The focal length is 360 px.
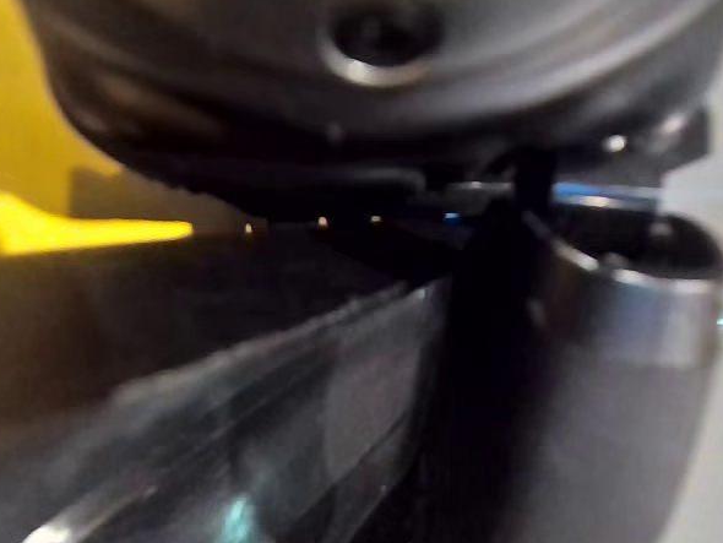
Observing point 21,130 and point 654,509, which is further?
point 21,130

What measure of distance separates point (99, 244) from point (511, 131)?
7.3 centimetres

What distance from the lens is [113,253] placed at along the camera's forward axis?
2.74 inches

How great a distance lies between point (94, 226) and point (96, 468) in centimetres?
5.1

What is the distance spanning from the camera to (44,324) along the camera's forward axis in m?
0.057

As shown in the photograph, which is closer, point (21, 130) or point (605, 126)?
point (605, 126)

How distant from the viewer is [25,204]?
0.220ft

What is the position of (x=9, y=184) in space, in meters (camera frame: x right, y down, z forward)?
(-0.061, -0.015, 0.066)

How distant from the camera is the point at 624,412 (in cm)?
4.1

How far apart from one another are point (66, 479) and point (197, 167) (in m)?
0.071

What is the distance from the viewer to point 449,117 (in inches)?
1.77

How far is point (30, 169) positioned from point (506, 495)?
0.317 feet

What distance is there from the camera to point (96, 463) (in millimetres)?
78

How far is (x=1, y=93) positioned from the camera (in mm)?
84

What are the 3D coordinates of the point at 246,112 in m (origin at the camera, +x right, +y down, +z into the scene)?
(-0.014, -0.020, 0.047)

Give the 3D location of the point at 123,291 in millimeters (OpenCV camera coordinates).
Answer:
(-40, 3, 63)

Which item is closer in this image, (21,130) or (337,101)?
(337,101)

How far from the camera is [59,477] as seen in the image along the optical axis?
75 mm

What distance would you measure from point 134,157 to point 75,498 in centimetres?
6.9

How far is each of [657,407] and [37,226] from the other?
0.098 m

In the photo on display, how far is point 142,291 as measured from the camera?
0.063m
